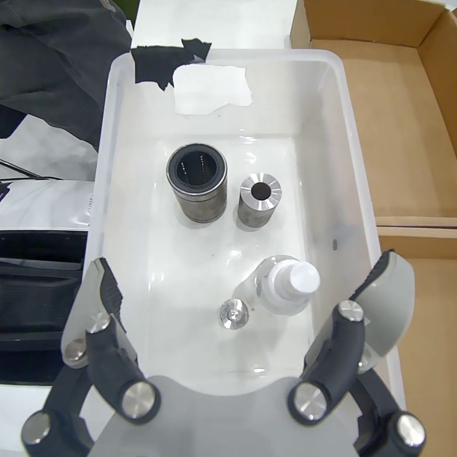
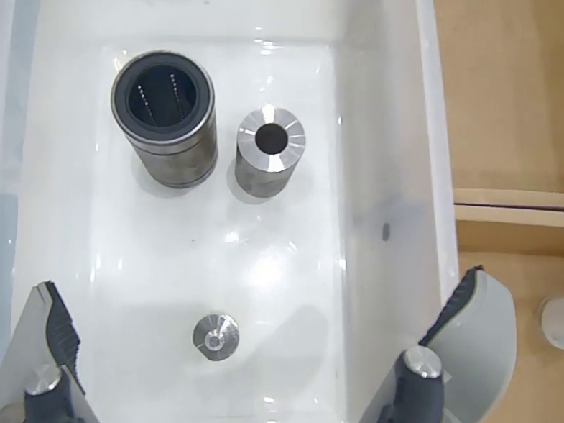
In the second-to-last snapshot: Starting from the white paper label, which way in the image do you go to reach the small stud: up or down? Down
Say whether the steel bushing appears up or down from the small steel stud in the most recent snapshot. Up
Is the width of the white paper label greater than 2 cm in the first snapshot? Yep
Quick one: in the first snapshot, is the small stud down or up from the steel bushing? Down
